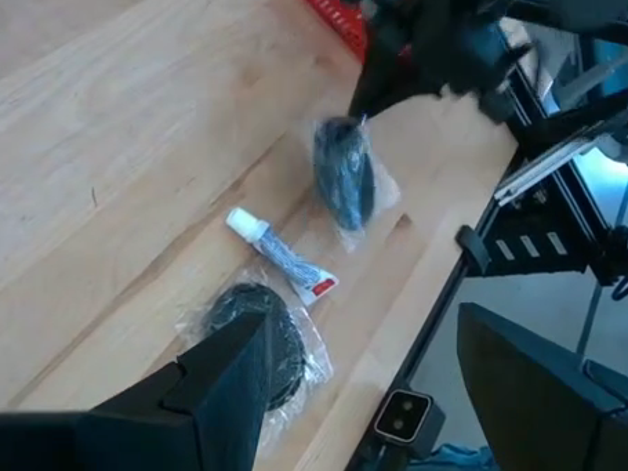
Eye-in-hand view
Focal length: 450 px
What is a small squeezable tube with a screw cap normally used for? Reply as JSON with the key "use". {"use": "holding and dispensing a paste, cream or gel"}
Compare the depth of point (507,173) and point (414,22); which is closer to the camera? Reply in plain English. Point (414,22), it seems.
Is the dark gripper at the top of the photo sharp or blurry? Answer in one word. Blurry
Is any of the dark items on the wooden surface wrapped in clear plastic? Yes, there are dark items in clear plastic wrapping on the wooden surface.
